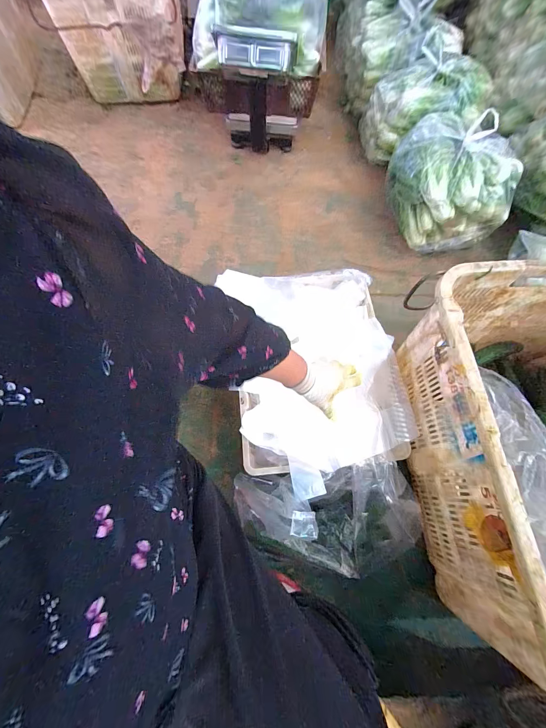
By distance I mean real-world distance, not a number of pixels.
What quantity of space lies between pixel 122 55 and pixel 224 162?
1.821 feet

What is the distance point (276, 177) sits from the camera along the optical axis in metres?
1.16

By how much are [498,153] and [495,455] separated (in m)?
0.93

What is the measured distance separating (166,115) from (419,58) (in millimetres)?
1027

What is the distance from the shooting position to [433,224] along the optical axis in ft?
3.05

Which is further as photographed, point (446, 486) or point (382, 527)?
point (382, 527)

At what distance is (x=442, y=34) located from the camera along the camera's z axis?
1.12 meters

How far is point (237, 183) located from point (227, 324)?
3.495 feet

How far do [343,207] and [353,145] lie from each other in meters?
0.36

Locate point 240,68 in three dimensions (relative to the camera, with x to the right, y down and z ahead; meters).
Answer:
(-0.095, -0.873, 0.852)

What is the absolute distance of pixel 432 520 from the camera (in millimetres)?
608

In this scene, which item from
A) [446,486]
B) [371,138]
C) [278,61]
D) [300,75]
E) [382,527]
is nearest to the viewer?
[446,486]

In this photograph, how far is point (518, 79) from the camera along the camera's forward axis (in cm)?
106.2

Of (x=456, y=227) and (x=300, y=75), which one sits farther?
(x=300, y=75)

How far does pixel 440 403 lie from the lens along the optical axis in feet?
1.87

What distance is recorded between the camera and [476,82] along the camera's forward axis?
3.518 ft

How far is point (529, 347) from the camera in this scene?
788mm

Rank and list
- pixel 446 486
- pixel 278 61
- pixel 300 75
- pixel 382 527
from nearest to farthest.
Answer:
1. pixel 446 486
2. pixel 382 527
3. pixel 278 61
4. pixel 300 75

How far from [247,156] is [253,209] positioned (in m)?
0.32

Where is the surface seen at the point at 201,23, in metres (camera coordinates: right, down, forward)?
(-0.240, -1.145, 0.971)

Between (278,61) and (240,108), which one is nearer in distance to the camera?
(278,61)

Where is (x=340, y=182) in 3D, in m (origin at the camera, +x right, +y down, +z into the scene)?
(0.274, -0.740, 1.177)

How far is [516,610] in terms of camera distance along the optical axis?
16.02 inches
